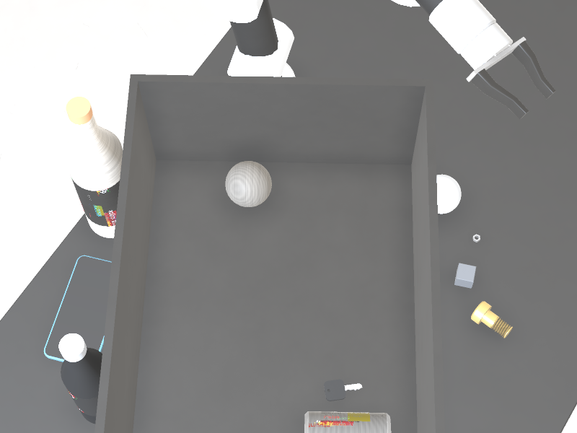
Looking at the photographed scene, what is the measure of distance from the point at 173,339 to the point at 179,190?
231mm

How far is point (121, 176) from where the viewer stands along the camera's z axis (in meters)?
1.481

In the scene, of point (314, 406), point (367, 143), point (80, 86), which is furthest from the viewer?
point (80, 86)

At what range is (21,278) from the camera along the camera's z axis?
92.93 inches

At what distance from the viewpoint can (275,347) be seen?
5.278 feet

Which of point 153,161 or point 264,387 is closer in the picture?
point 264,387

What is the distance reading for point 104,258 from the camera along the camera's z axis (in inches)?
65.85

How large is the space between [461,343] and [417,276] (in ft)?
0.365

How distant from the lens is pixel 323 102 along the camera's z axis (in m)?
1.578

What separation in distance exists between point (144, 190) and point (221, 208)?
13.1 centimetres

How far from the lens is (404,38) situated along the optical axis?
1831 mm

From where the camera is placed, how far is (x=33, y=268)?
2.370m

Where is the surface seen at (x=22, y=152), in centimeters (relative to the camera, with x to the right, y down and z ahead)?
(-56.5, -13.6, 248.7)

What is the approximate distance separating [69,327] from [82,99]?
13.88 inches

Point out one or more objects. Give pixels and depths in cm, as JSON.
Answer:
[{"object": "bottle", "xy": [81, 374], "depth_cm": 141.6}]

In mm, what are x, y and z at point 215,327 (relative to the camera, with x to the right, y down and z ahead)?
(-101, 154, 1622)

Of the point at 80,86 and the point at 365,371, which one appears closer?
the point at 365,371

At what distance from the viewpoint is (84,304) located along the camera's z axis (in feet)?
5.360
